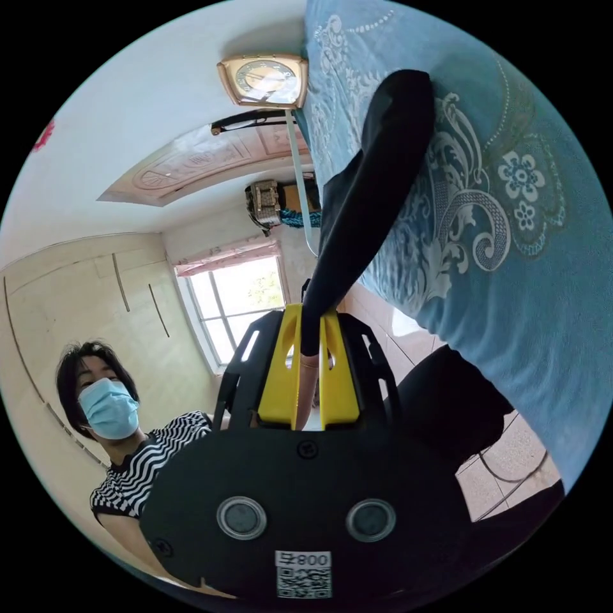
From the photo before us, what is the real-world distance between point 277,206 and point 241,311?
7.768ft

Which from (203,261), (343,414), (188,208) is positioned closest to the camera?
(343,414)

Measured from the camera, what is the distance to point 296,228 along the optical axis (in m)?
2.874

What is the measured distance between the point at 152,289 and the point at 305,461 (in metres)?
3.792

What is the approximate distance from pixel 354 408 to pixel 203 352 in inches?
173.15

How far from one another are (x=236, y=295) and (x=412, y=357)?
3.283 metres

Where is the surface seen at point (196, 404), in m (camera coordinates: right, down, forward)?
(-2.419, 1.974, 3.084)

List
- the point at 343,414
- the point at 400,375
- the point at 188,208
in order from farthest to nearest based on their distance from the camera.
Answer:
the point at 188,208
the point at 400,375
the point at 343,414

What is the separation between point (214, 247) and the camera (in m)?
2.877

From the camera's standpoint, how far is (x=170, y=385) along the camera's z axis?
2561 millimetres

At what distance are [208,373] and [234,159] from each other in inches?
165.16

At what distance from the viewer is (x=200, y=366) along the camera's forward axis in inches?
138.21

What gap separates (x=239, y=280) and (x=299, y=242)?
1.372 m

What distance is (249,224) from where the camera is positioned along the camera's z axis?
9.006 ft

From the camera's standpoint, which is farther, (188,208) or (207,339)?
(207,339)

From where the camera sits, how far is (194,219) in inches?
104.53

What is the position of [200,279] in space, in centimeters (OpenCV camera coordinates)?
(-224.3, -66.2, 327.2)

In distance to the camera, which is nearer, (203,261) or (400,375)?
(400,375)

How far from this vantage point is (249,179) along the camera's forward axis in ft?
5.769

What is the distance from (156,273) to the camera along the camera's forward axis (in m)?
2.603

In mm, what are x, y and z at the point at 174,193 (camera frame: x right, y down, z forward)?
(-1693, -1465, 1564)

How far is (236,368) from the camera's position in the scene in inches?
2.96
